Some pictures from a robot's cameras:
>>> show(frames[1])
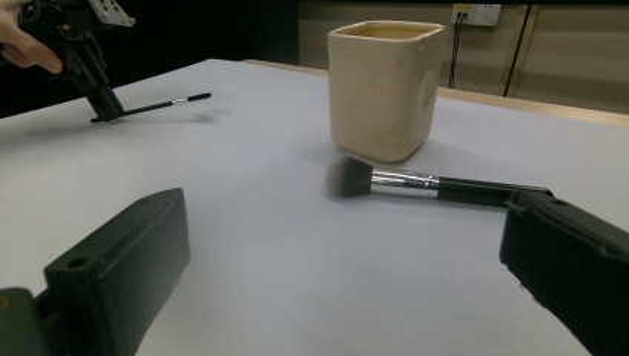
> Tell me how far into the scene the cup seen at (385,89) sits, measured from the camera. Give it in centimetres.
Maybe 25 cm.
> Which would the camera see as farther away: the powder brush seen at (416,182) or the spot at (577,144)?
The spot at (577,144) lies farther out.
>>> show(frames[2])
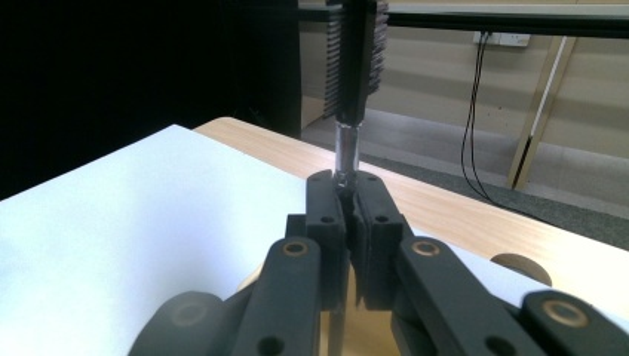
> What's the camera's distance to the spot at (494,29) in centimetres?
About 79 cm from the camera.
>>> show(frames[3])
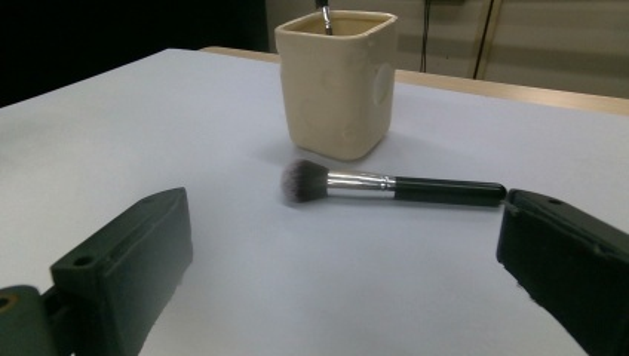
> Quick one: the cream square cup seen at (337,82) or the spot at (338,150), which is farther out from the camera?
the spot at (338,150)
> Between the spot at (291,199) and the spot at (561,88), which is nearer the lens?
The nearer one is the spot at (291,199).
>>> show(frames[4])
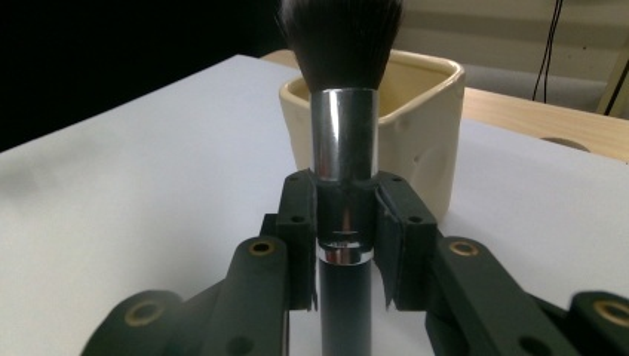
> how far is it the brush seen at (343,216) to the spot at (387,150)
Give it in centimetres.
About 8 cm, straight-line.
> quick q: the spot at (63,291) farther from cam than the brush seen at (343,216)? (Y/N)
Y.
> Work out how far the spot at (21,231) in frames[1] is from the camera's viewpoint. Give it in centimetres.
It's 25 cm away.
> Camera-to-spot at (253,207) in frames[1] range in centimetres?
I'd say 25 cm.
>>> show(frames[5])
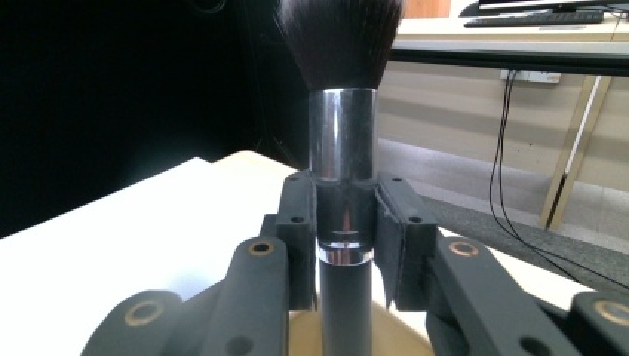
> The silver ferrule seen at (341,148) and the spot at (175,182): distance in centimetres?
I'd say 49 cm.
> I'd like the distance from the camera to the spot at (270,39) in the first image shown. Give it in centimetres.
Roughly 134 cm from the viewpoint.
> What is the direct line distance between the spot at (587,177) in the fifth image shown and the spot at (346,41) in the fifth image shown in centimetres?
That's roughly 140 cm.
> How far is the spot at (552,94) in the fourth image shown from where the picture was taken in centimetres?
It's about 123 cm away.
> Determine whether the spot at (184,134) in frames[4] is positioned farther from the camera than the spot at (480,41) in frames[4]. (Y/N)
N.
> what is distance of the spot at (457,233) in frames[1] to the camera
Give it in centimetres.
22 cm or so.
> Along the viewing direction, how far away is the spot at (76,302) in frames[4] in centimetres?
Close to 23 cm.
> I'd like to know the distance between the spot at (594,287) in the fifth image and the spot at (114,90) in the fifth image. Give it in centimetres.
It comes to 175 cm.
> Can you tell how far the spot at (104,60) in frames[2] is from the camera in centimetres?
The spot at (104,60) in frames[2] sits about 104 cm away.
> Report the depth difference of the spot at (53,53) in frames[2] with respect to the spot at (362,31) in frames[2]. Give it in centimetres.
The spot at (53,53) in frames[2] is farther by 87 cm.
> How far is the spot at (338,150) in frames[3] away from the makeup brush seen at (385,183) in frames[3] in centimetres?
Just about 6 cm.
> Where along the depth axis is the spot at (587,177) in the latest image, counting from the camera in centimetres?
The depth is 111 cm.
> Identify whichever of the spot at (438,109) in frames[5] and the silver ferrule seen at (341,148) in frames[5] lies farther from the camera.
Farther: the spot at (438,109) in frames[5]
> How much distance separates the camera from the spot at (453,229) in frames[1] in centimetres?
Looks like 22 cm.
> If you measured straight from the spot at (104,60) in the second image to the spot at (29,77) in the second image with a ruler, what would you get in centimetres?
I'd say 20 cm.
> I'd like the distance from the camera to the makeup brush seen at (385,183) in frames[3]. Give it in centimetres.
I'd say 24 cm.
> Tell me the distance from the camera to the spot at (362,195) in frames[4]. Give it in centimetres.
It's roughly 8 cm from the lens.
